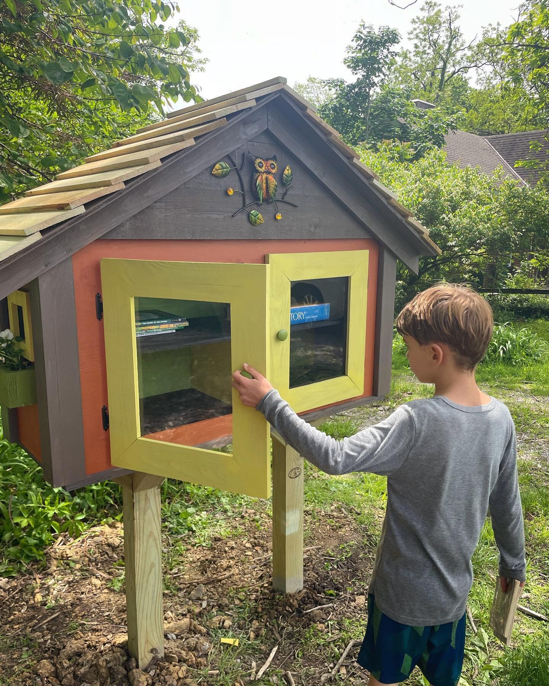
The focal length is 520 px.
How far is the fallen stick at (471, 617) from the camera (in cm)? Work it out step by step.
Endpoints: (467, 606), (476, 633)
Real size ≈ 15.1 cm
Size in pixels = √((476 − 467)² + (633 − 606)²) = 28 px
Distance = focal length × real size ÷ size in pixels = 520 × 15.1 ÷ 28 = 280.4 cm
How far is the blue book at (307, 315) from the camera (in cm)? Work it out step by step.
Endpoints: (290, 316), (329, 311)
Real size ≈ 17.4 cm
Size in pixels = √((329 − 290)² + (316 − 311)²) = 39 px
Distance = focal length × real size ÷ size in pixels = 520 × 17.4 ÷ 39 = 232.0 cm
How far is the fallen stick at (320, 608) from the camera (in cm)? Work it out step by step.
Endpoints: (303, 612), (333, 604)
Real size ≈ 17.7 cm
Size in pixels = √((333 − 303)² + (612 − 604)²) = 31 px
Distance = focal length × real size ÷ size in pixels = 520 × 17.7 ÷ 31 = 296.9 cm
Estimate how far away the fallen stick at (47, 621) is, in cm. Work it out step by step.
Endpoints: (34, 628), (60, 611)
Real size ≈ 17.0 cm
Size in pixels = √((60 − 34)² + (628 − 611)²) = 31 px
Distance = focal length × real size ÷ size in pixels = 520 × 17.0 ÷ 31 = 285.2 cm
